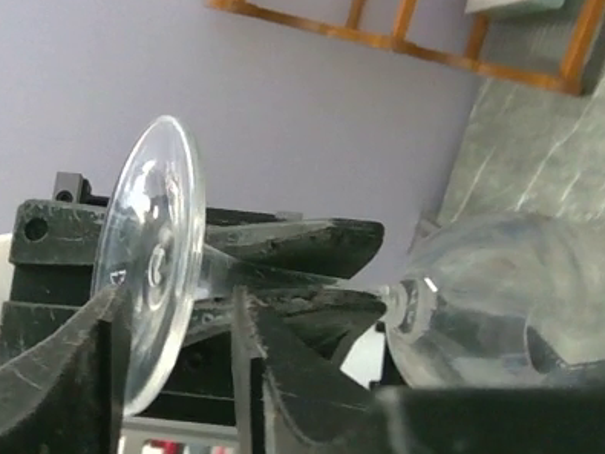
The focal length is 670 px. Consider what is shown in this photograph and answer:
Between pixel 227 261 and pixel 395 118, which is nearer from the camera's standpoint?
pixel 227 261

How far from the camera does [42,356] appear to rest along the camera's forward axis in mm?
100

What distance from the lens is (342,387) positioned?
0.299ft

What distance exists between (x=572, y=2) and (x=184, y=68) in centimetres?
35.8

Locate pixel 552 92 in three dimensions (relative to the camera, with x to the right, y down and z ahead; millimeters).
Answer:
(218, -119, 624)

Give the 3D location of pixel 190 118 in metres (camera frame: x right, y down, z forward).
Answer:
(-0.119, -0.114, 0.693)

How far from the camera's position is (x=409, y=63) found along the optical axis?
2.401ft

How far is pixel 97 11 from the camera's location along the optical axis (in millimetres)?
636

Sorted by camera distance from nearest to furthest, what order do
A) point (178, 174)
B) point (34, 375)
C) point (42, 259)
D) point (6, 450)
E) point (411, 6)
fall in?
point (6, 450), point (34, 375), point (178, 174), point (42, 259), point (411, 6)

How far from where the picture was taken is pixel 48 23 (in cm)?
62.7

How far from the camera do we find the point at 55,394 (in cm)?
8.9

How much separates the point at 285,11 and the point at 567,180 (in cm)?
30.8

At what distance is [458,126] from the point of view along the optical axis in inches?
30.17

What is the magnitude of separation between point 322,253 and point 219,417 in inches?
3.66

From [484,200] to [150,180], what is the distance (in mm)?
573

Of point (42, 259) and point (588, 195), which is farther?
point (588, 195)

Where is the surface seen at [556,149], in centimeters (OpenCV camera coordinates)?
(21.5, -6.6, 60.4)

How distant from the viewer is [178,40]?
665 mm

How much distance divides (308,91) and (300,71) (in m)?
0.023

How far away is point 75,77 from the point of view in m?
0.649

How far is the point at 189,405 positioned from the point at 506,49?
1.876 feet

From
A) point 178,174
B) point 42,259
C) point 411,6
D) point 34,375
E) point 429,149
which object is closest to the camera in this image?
point 34,375

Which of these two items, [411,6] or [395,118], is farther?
[395,118]
